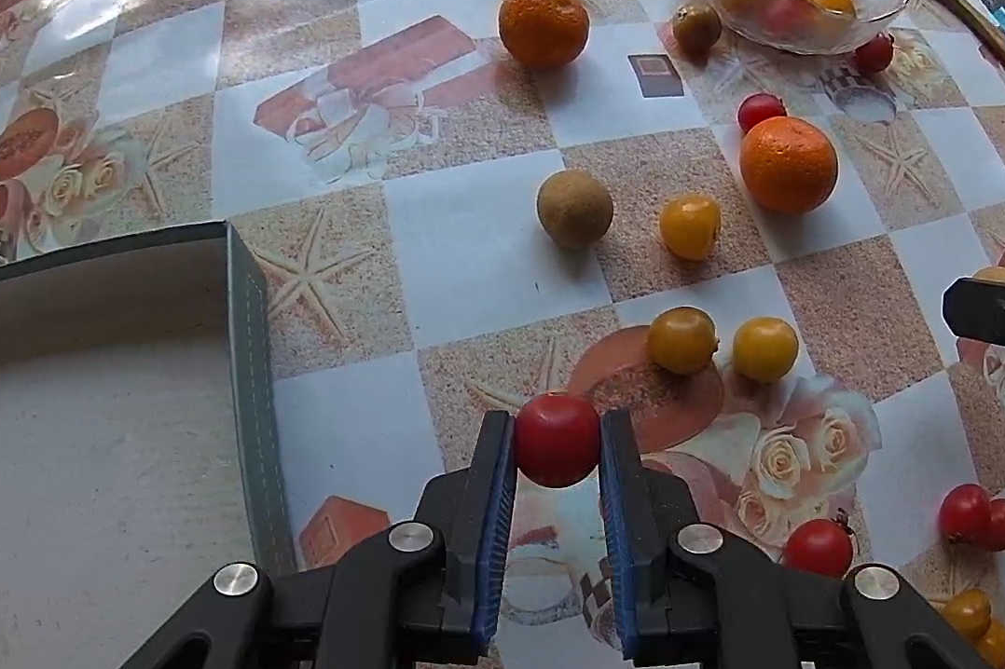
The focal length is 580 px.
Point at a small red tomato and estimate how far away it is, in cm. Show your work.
Location: (555, 431)
Endpoints: (556, 392), (556, 487)
Span in pixels = 487 − 392 = 95 px
Actual span ≈ 2.0 cm
Depth = focal length × actual span ÷ span in pixels = 580 × 2.0 ÷ 95 = 12.2 cm
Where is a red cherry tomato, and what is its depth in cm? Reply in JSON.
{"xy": [964, 515], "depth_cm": 15.9}
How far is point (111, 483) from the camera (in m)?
0.14
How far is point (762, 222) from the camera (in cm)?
21.2
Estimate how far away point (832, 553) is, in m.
0.15
